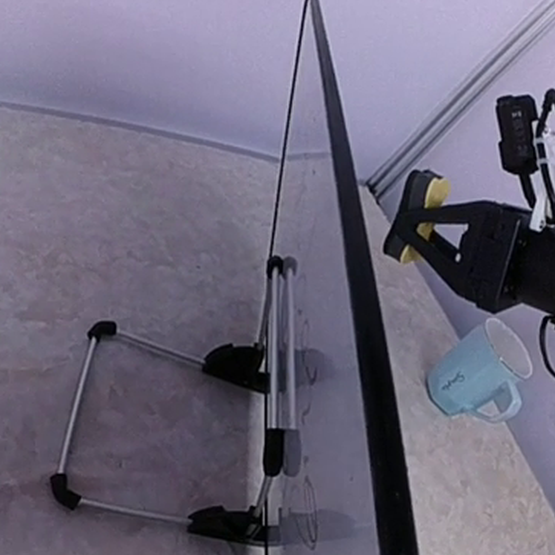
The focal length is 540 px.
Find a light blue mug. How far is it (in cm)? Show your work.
Location: (480, 373)
Opposite edges: (449, 415), (522, 343)
Span in pixels = sqrt((522 - 449)^2 + (415 - 343)^2) = 103 px
Actual span ≈ 12.3 cm
Distance = focal length * actual span / span in pixels = 540 * 12.3 / 103 = 64.5 cm
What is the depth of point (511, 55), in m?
0.762
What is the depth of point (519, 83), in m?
0.773
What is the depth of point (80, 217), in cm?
45.9
